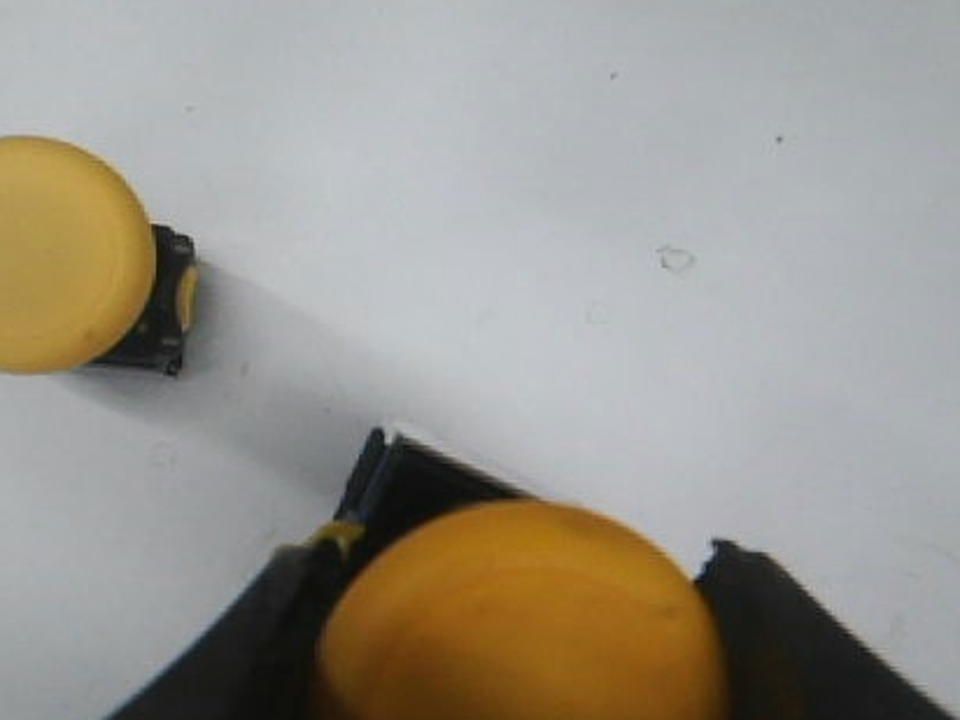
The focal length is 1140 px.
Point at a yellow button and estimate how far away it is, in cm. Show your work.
Location: (29, 243)
Opposite edges: (26, 138), (26, 371)
Apparent span = 371 − 138 = 233 px
True span ≈ 3.7 cm
Distance from the camera = focal length × true span ÷ apparent span = 1140 × 3.7 ÷ 233 = 18.1 cm
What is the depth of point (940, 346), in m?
0.286
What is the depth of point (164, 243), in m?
0.217
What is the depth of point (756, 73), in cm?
28.3
